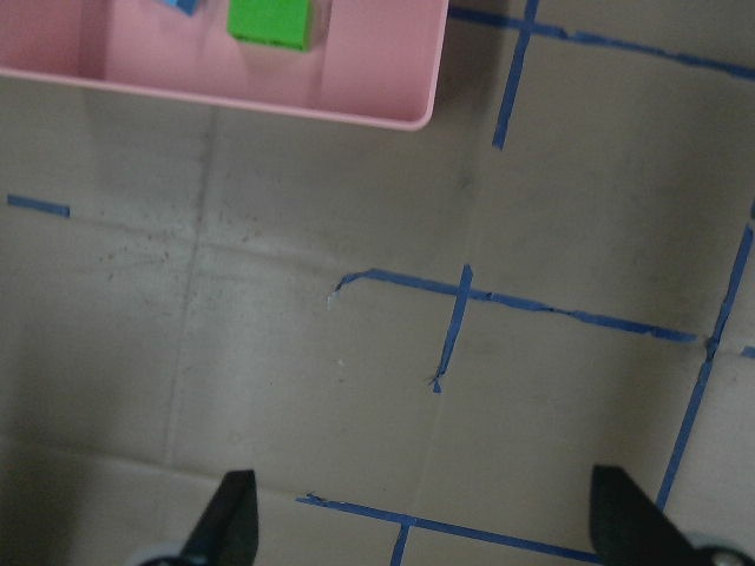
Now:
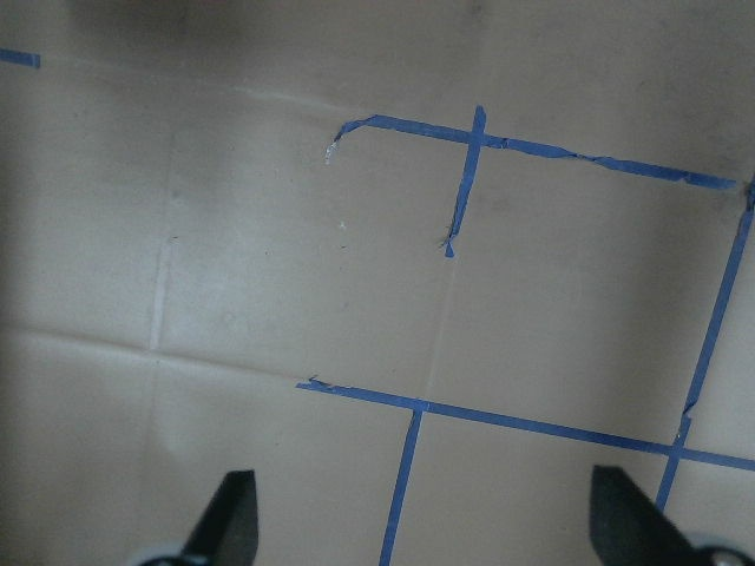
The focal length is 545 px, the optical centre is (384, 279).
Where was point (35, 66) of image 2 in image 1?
[66, 216]
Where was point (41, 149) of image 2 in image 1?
[70, 288]
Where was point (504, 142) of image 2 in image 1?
[488, 295]
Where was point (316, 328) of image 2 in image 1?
[315, 451]
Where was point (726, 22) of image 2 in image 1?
[691, 199]
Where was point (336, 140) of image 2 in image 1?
[337, 290]
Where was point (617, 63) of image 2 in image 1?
[592, 231]
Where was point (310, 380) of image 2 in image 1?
[308, 495]
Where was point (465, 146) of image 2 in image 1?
[453, 298]
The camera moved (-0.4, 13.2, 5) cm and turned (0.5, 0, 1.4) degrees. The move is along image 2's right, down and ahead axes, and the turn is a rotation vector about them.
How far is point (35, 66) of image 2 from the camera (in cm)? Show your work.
Same point in image 1: (66, 216)
Lens distortion: small
With the camera's turn undone = (66, 216) rotated by (-0.5, 0, -1.4) degrees = (65, 229)
Parallax in y = 229 − 66 = 163 px
Pixels from centre = 229 − 279 = -50 px
Depth = (focal length × move down − pixels from centre × move ahead) / parallax = (545 × 13.2 − (-50) × 5) / 163 = (7194 − (-250)) / 163 = 7444 / 163 = 45.7 cm
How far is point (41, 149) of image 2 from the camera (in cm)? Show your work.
Same point in image 1: (70, 288)
Lens distortion: small
With the camera's turn undone = (70, 288) rotated by (-0.5, 0, -1.4) degrees = (70, 300)
Parallax in y = 300 − 149 = 151 px
Pixels from centre = 300 − 279 = 21 px
Depth = (focal length × move down − pixels from centre × move ahead) / parallax = (545 × 13.2 − 21 × 5) / 151 = (7194 − 105) / 151 = 7089 / 151 = 46.9 cm
